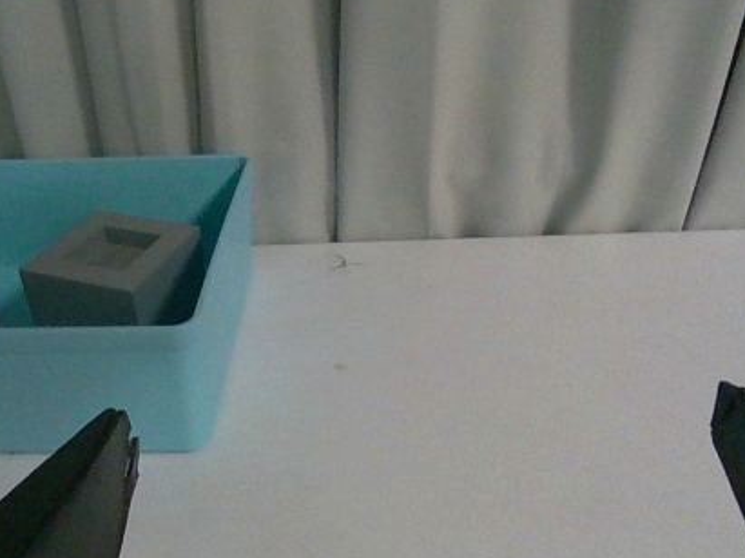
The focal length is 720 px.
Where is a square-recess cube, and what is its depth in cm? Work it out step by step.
Location: (118, 270)
Edges: (20, 269), (193, 269)
Span in pixels = 193 - 20 = 173 px
Real span ≈ 11.4 cm
Depth = focal length · real span / span in pixels = 720 · 11.4 / 173 = 47.4 cm
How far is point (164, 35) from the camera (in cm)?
55.6
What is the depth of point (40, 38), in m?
0.557
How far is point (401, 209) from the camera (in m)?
0.655
